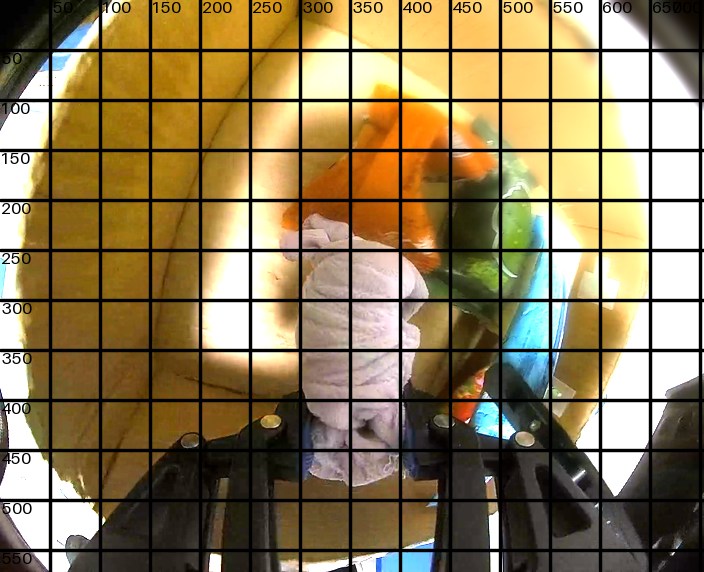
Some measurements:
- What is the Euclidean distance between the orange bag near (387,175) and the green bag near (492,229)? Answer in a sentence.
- The 3D distance between the orange bag near (387,175) and the green bag near (492,229) comes to 0.067 meters.
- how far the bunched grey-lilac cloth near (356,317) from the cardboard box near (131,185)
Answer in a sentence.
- Taking depth into account, the bunched grey-lilac cloth near (356,317) and the cardboard box near (131,185) are 0.092 meters apart.
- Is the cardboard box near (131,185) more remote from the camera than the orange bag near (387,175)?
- No
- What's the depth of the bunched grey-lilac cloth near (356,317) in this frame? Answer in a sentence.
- The bunched grey-lilac cloth near (356,317) has a depth from the camera of 0.084 meters.
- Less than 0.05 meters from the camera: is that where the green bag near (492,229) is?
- No
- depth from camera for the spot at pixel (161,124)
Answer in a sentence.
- As far as I can tell, the spot at pixel (161,124) is 0.062 meters from the camera.
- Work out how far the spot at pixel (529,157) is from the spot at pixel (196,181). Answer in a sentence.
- The distance of the spot at pixel (529,157) from the spot at pixel (196,181) is about 0.218 meters.
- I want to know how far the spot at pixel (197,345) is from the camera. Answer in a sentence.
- Measured from the camera, the spot at pixel (197,345) is 0.140 meters away.
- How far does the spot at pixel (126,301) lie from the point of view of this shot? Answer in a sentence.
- Measured from the camera, the spot at pixel (126,301) is 0.087 meters away.
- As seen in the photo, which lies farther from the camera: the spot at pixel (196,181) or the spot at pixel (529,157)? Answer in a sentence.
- From the camera's viewpoint, the farther of the spot at pixel (196,181) and the spot at pixel (529,157) is the spot at pixel (529,157).
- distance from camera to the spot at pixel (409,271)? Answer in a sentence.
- The estimated depth of the spot at pixel (409,271) from the camera is 0.092 meters.
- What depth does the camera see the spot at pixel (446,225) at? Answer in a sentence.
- From the lens, the spot at pixel (446,225) is about 0.149 meters away.
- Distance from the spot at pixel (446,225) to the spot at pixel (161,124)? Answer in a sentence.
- Between the spot at pixel (161,124) and the spot at pixel (446,225), the distance is 0.151 meters.
